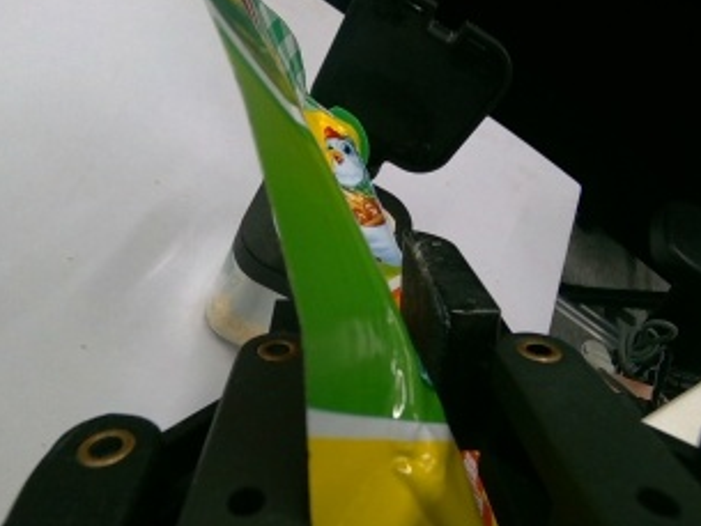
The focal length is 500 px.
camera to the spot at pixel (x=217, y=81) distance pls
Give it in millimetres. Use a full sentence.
The spot at pixel (x=217, y=81) is at a depth of 356 mm.
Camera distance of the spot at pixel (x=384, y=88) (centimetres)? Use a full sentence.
In camera coordinates, the spot at pixel (x=384, y=88) has a depth of 22.1 cm.
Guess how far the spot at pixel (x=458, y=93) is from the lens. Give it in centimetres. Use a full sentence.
In camera coordinates, the spot at pixel (x=458, y=93) has a depth of 21.4 cm.
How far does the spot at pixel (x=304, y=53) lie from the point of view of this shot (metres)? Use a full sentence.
From the viewpoint of this photo, the spot at pixel (x=304, y=53) is 0.416 m away.
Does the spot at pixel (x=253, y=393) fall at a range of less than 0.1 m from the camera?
Yes
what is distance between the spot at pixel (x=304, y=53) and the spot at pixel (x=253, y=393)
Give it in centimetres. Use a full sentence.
The direct distance between the spot at pixel (x=304, y=53) and the spot at pixel (x=253, y=393) works out to 39.8 cm.
